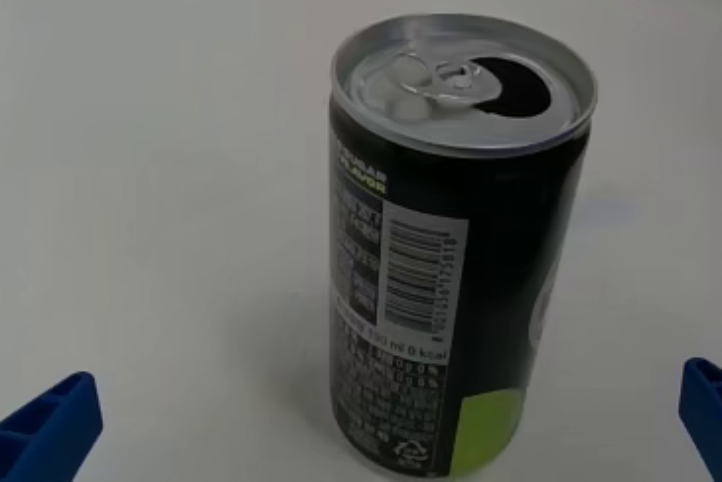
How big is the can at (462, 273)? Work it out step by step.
True span ~ 11.1 cm
Edge pixels: (462, 16), (462, 473)
Apparent span = 473 - 16 = 457 px
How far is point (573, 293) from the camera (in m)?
0.25
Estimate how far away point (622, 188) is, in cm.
29.3
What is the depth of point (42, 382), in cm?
21.2
